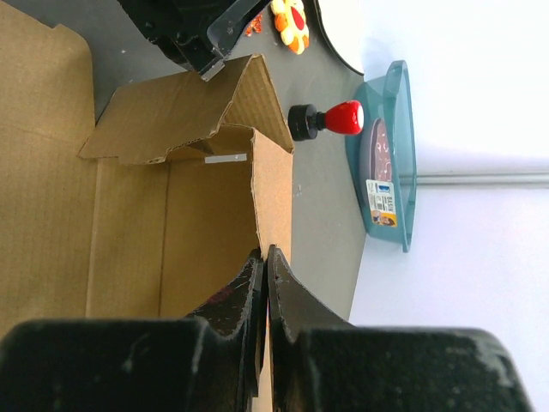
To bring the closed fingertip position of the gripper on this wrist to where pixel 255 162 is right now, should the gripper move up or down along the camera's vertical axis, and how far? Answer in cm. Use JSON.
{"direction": "up", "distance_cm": 3.8}

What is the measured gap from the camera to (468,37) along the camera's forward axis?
23.43 inches

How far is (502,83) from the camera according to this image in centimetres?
63.4

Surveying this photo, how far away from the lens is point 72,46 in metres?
0.160

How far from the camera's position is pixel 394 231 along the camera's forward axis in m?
0.667

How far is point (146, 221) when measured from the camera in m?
0.198

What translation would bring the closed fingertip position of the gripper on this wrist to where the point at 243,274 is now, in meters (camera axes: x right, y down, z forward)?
(-0.007, 0.001, -0.038)

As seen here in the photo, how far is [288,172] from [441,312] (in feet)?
1.922

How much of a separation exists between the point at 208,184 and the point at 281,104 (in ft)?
0.643

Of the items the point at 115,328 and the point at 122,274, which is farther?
the point at 122,274

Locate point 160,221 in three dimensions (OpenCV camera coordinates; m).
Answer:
(-0.070, 0.008, 0.207)

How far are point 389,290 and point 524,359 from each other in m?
0.238

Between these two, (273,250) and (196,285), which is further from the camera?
(196,285)

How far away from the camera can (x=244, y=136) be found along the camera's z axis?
14.2cm

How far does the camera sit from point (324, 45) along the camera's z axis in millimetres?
470

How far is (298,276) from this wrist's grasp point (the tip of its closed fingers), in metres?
0.270

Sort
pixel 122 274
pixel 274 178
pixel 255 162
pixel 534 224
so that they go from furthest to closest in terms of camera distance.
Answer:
pixel 534 224, pixel 122 274, pixel 274 178, pixel 255 162

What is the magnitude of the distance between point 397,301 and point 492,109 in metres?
0.435

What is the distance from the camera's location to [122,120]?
0.523 ft

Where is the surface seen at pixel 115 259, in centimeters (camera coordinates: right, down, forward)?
(-8.6, 2.7, 18.1)

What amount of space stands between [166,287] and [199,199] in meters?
0.058

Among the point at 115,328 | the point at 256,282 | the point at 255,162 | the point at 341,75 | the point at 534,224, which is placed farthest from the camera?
the point at 534,224

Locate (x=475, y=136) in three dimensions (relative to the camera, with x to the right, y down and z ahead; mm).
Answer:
(442, -160, 731)

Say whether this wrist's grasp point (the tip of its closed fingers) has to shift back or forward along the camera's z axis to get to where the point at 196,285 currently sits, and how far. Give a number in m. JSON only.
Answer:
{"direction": "forward", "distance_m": 0.045}

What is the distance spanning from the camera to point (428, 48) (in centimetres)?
63.2

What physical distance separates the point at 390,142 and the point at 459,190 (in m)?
0.406

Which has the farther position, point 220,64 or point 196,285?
point 196,285
